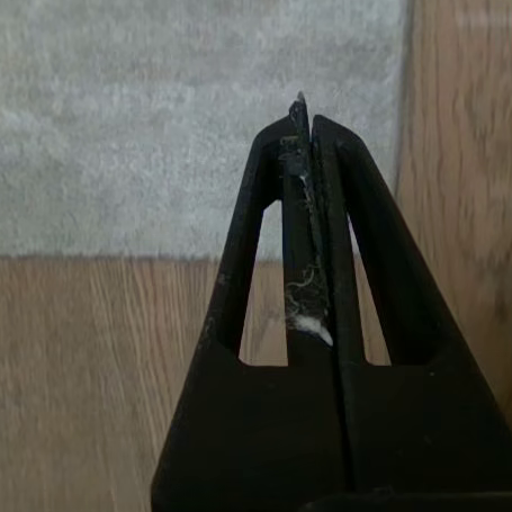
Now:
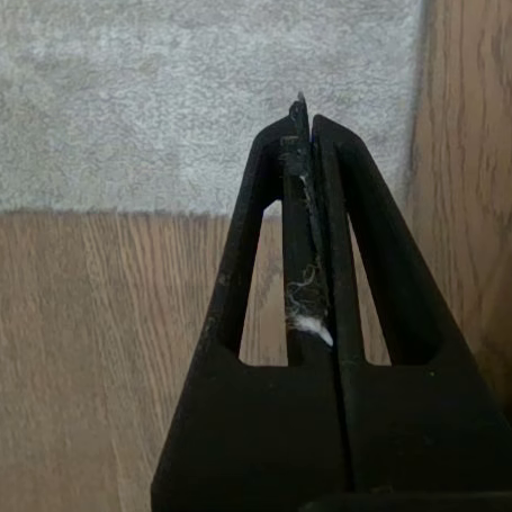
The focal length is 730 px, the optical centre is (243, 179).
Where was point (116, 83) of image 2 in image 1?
[126, 135]
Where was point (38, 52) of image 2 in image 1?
[56, 106]
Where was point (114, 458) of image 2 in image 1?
[112, 507]
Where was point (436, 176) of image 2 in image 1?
[418, 223]
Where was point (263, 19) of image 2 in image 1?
[260, 78]
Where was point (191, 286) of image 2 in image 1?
[191, 329]
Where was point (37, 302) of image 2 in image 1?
[44, 345]
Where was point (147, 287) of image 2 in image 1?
[149, 330]
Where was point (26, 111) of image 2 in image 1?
[43, 161]
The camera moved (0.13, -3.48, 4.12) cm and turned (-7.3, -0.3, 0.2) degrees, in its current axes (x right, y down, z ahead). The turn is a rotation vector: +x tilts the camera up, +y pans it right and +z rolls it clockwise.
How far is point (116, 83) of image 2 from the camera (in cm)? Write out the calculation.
Same point in image 1: (126, 135)
Lens distortion: small
With the camera's turn undone = (126, 135) rotated by (7.3, 0.3, -0.2) degrees = (128, 41)
Shift in y = 41 − 83 = -42 px
Pixels from centre = 41 − 179 = -138 px
Depth = (focal length × move down − pixels from centre × move ahead) / shift = (730 × (-3.48) − (-138) × 4.12) / (-42) = (-2540.4 − (-568.56)) / (-42) = -1971.84 / (-42) = 46.9 cm
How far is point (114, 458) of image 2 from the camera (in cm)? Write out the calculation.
Same point in image 1: (112, 507)
Lens distortion: small
With the camera's turn undone = (112, 507) rotated by (7.3, 0.3, -0.2) degrees = (123, 401)
Shift in y = 401 − 458 = -57 px
Pixels from centre = 401 − 179 = 222 px
Depth = (focal length × move down − pixels from centre × move ahead) / shift = (730 × (-3.48) − 222 × 4.12) / (-57) = (-2540.4 − 914.64) / (-57) = -3455.04 / (-57) = 60.6 cm
